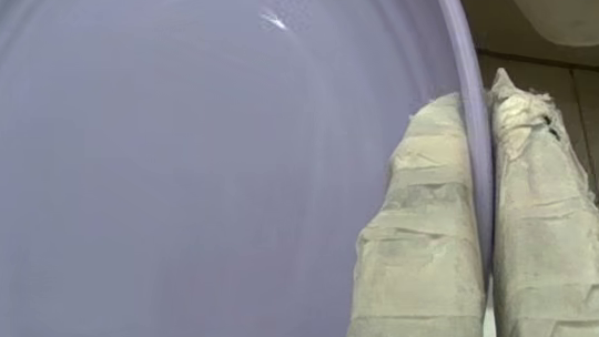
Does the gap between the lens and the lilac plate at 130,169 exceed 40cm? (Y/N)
N
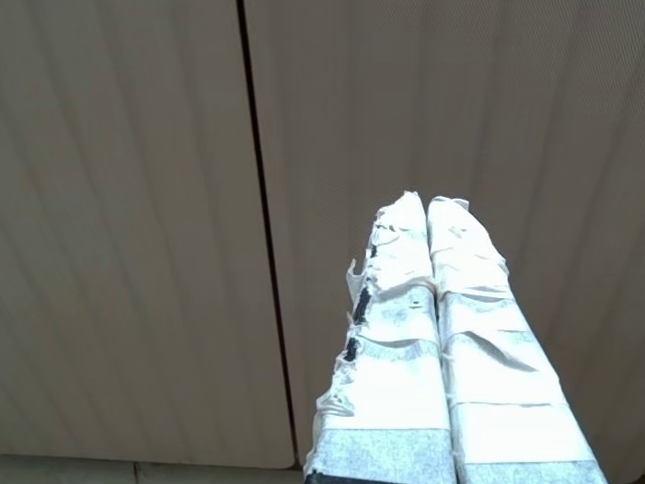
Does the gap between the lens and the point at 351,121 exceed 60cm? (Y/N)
N
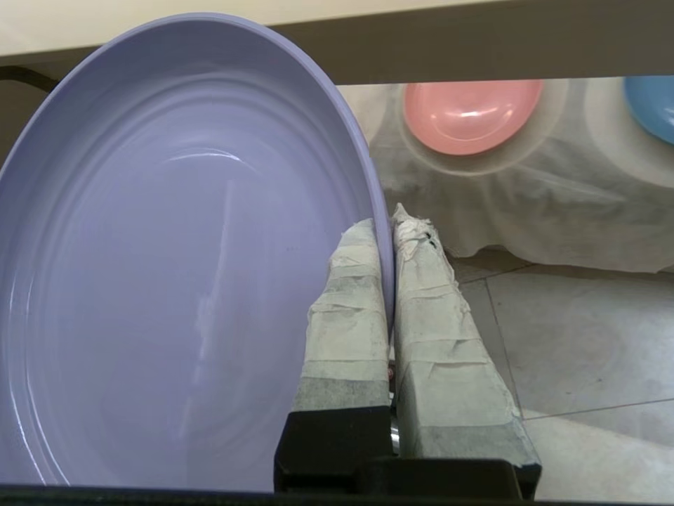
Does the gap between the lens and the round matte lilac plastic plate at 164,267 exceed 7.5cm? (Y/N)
Y
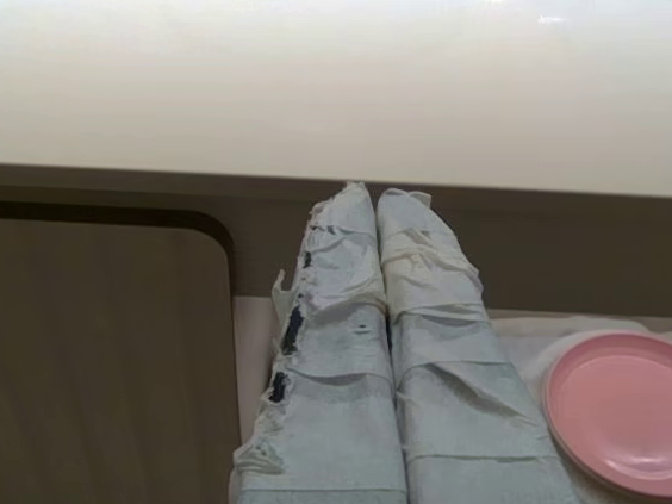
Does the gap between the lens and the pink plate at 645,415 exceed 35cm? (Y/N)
Y
